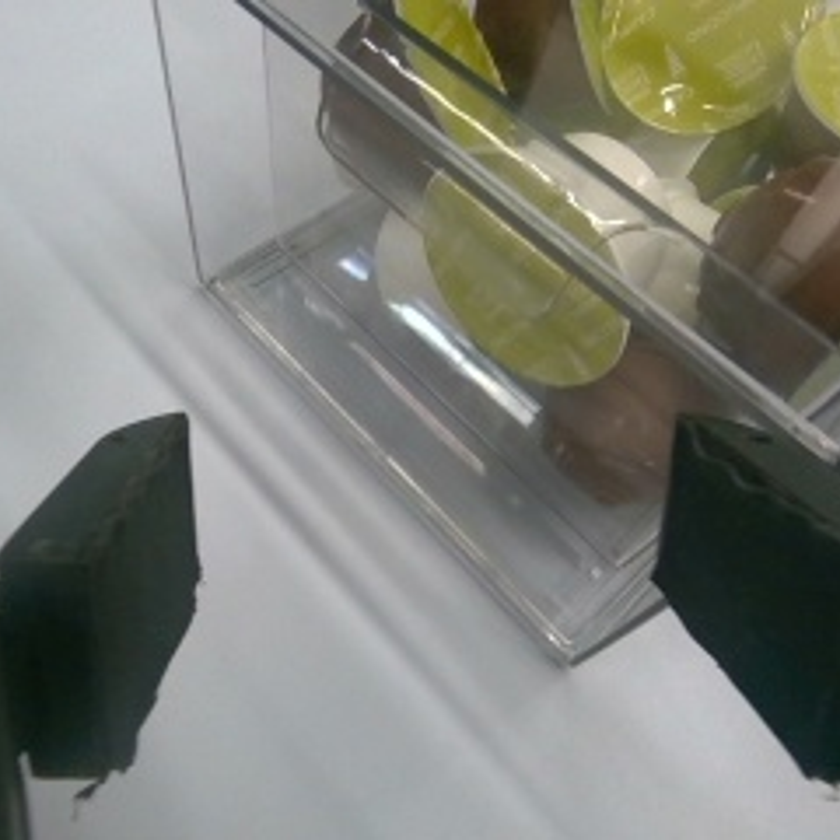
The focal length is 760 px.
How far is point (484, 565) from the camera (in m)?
0.20
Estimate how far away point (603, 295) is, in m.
0.11
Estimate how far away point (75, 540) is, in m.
0.07
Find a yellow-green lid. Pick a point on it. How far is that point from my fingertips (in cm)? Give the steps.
Where the fingertips would meet: pixel (422, 478), depth ≈ 11.2 cm
Yellow-green lid: pixel (694, 54), depth ≈ 19.0 cm
Ahead = object depth - fingertip depth = 19.0 - 11.2 = 7.8 cm
Right of the fingertips ≈ 7.5 cm
Down from the fingertips ≈ -10.1 cm
Total distance = √(ahead² + right² + down²) = √(7.8² + 7.5² + (-10.1)²) = 14.8 cm
